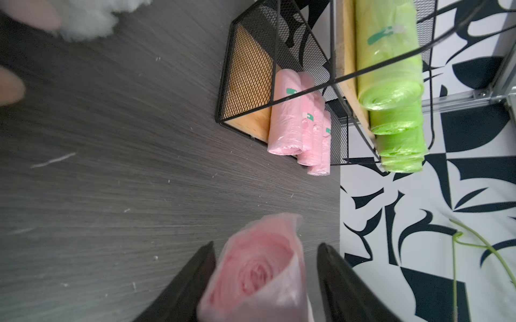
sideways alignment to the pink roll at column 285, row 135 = right by 3.7 cm
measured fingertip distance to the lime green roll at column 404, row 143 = 24.2 cm
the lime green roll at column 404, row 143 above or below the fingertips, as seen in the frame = above
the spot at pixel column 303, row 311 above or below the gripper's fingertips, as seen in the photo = below
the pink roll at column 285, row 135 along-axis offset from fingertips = 20.4 cm
